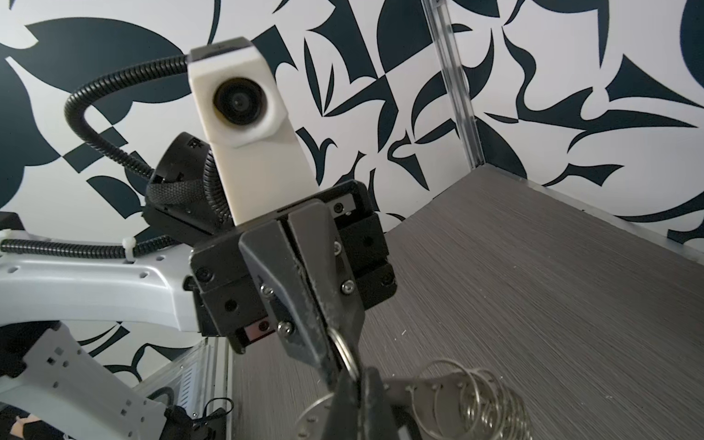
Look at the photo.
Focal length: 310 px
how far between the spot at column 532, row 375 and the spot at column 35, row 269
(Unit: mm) 532 millimeters
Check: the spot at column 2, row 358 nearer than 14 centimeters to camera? No
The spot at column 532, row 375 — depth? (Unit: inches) 15.5 inches
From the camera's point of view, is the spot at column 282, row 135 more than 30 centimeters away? No
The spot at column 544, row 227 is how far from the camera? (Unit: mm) 543 millimeters
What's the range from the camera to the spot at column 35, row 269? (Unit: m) 0.266 meters
